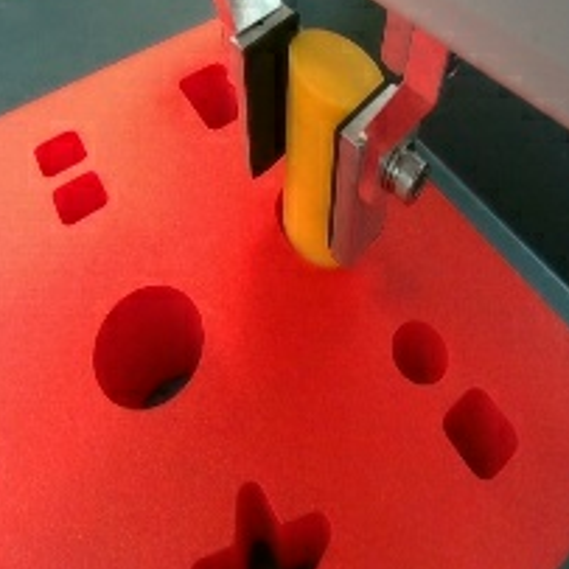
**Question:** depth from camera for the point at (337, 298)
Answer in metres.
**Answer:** Roughly 0.152m from the viewpoint.

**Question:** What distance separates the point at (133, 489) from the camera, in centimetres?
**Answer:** I'd say 12.2cm.

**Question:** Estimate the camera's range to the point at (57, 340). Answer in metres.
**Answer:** I'd estimate 0.144m.

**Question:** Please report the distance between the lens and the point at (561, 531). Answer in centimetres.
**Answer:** Looks like 11.8cm.

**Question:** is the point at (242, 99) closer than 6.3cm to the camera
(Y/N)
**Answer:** N

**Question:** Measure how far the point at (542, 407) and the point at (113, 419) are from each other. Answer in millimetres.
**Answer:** approx 131mm

